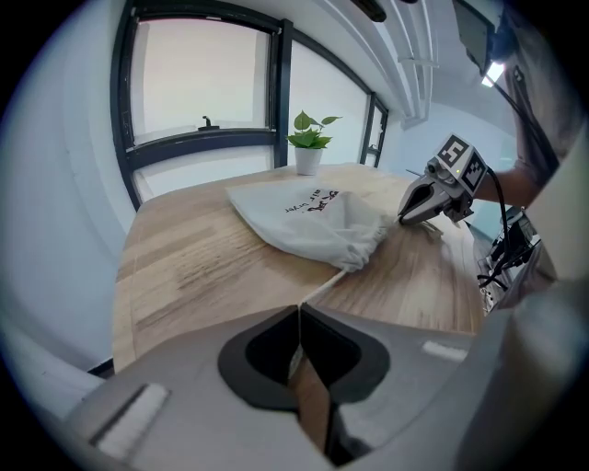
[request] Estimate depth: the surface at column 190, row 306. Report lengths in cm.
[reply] ~9.8cm.
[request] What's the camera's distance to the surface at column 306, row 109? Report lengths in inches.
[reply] ~33.6in.
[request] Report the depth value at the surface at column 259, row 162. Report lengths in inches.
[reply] ~34.0in.
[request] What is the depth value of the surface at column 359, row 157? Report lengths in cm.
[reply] ~185.4cm.
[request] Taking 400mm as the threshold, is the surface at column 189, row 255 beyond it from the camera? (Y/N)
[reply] N.
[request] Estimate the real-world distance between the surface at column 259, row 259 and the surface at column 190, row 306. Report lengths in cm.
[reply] ~8.4cm.
